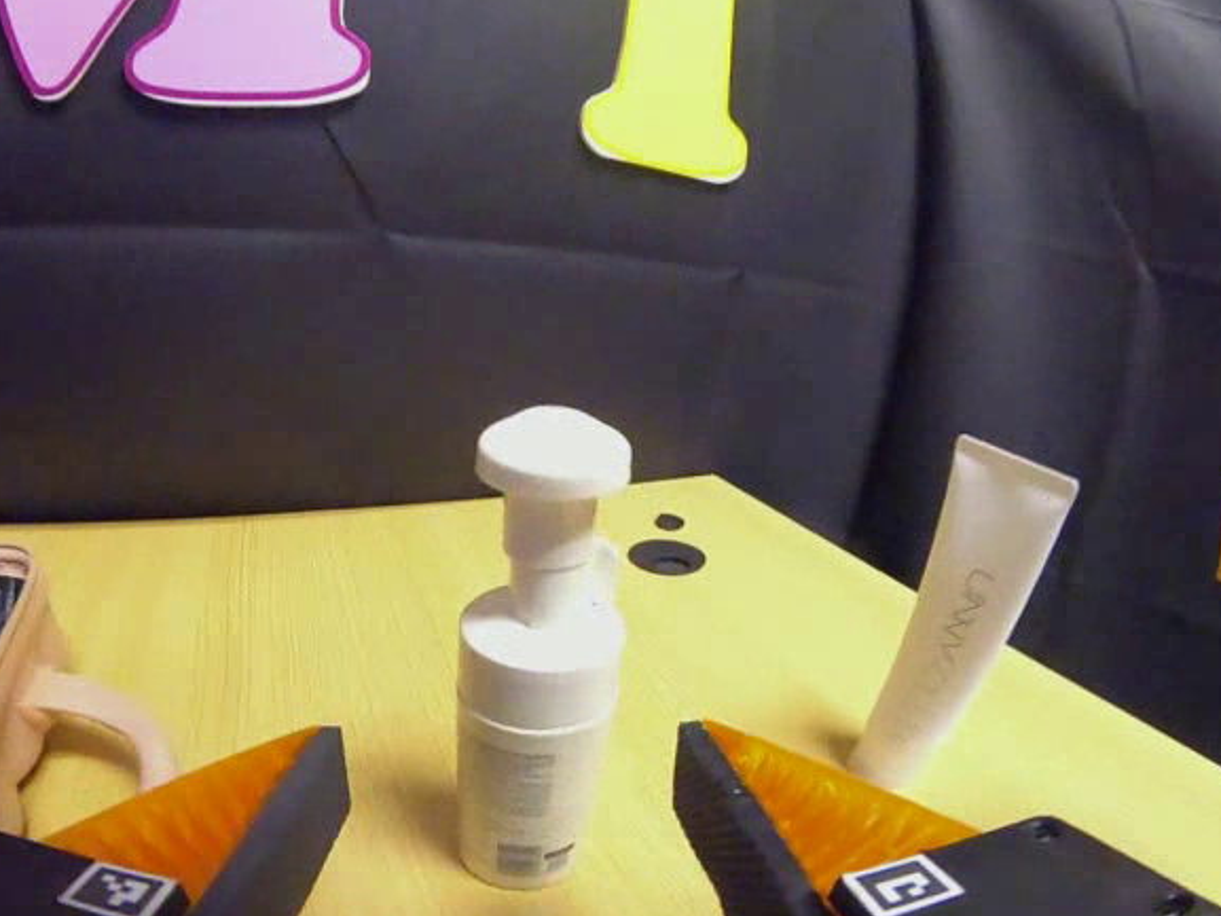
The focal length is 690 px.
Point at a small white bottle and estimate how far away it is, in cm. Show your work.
Location: (540, 629)
Edges: (462, 641), (620, 653)
Apparent span = √((620 − 462)² + (653 − 641)²) = 158 px
Real span ≈ 3.7 cm
Distance = focal length × real span ÷ apparent span = 690 × 3.7 ÷ 158 = 16.2 cm
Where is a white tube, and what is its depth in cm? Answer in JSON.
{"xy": [1010, 496], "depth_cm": 18.6}
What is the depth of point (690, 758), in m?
0.12
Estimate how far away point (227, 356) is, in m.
0.42
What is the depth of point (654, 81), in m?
0.45
